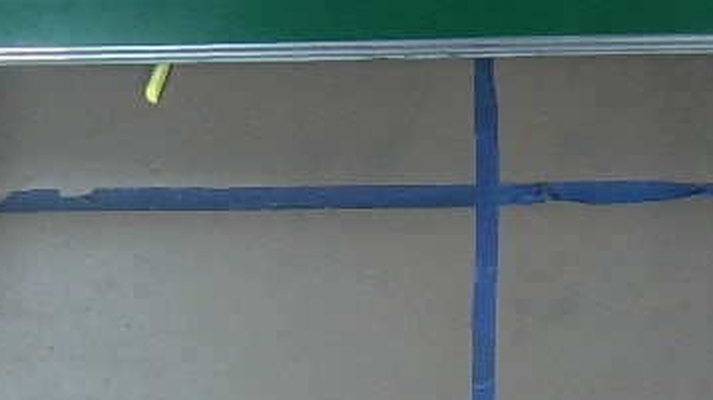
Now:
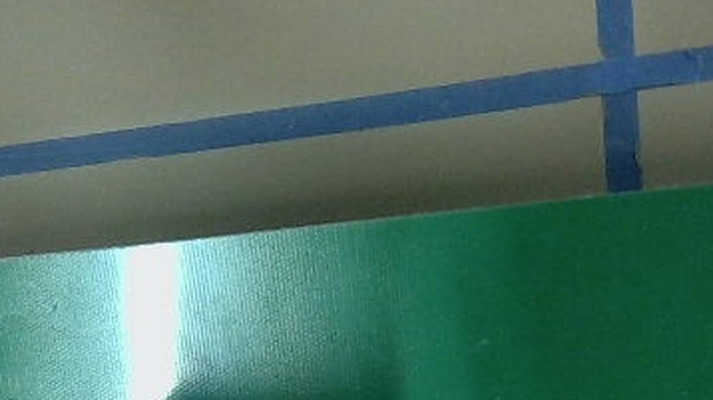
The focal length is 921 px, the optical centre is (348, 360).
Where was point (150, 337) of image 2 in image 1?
out of view
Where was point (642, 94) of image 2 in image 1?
out of view
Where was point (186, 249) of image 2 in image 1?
out of view
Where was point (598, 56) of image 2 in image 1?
out of view
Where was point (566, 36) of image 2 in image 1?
out of view
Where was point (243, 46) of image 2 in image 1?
out of view
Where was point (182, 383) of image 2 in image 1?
out of view
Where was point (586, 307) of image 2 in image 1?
out of view
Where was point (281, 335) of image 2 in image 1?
out of view
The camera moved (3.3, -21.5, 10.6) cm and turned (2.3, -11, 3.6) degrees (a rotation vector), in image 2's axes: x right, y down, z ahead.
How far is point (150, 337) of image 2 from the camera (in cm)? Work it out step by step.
In image 1: out of view, so can't triangulate
Depth ~ 23.7 cm
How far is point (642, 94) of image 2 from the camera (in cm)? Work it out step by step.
In image 1: out of view, so can't triangulate
Depth ~ 26.8 cm
